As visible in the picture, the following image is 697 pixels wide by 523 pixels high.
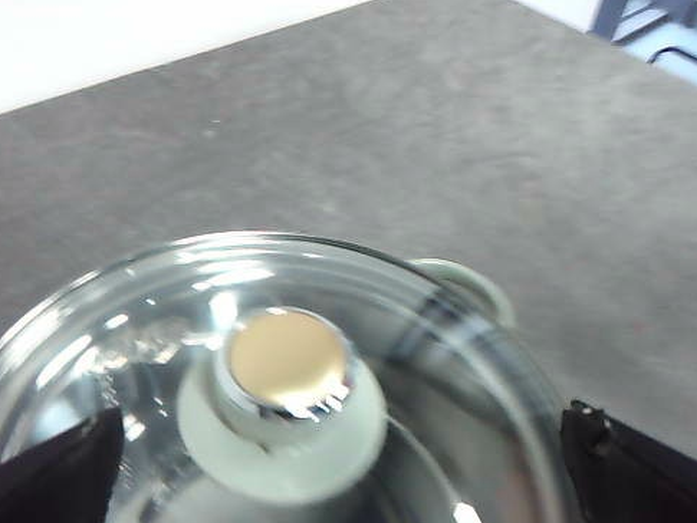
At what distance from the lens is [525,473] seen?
0.281 m

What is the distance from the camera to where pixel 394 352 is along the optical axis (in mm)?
339

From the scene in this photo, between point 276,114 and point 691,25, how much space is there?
2.888m

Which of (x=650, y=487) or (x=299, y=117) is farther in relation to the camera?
(x=299, y=117)

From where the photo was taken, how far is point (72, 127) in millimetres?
631

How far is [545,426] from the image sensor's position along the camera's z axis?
291 millimetres

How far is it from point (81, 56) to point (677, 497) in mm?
700

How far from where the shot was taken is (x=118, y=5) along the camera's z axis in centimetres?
67.0

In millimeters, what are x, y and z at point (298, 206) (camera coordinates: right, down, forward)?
(-45, -49, 581)

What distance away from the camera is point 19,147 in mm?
600

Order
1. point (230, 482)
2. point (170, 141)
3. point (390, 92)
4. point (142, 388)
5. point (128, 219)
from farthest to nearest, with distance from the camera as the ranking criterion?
1. point (390, 92)
2. point (170, 141)
3. point (128, 219)
4. point (142, 388)
5. point (230, 482)

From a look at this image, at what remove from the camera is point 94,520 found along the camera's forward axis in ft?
0.376

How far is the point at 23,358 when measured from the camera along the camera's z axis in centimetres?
27.5

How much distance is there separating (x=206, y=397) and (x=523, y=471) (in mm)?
144

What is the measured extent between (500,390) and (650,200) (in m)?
0.415

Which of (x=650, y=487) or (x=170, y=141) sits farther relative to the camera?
(x=170, y=141)

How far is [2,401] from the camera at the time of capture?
10.34 inches

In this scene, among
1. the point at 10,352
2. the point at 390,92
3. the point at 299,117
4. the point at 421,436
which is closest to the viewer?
the point at 10,352

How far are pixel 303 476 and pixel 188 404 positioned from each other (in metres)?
0.049

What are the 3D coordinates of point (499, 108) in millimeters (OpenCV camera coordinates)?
(168, -171, 741)

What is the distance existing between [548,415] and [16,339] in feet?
0.775

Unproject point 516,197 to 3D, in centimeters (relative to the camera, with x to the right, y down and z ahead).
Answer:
(15.9, -6.0, 62.3)

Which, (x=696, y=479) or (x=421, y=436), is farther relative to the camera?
(x=421, y=436)
